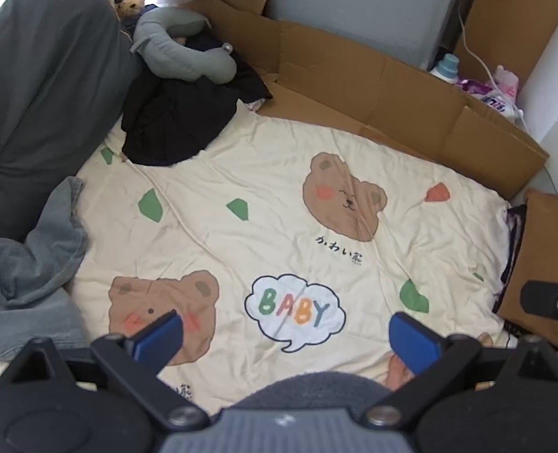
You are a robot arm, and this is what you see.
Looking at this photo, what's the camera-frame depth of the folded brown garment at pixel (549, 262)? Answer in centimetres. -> about 54 centimetres
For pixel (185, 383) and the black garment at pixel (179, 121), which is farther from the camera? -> the black garment at pixel (179, 121)
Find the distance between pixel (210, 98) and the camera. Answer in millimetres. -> about 737 millimetres
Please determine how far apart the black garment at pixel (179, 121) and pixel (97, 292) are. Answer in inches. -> about 16 inches
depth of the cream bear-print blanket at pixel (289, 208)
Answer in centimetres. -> about 70 centimetres
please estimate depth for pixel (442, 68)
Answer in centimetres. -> about 71 centimetres
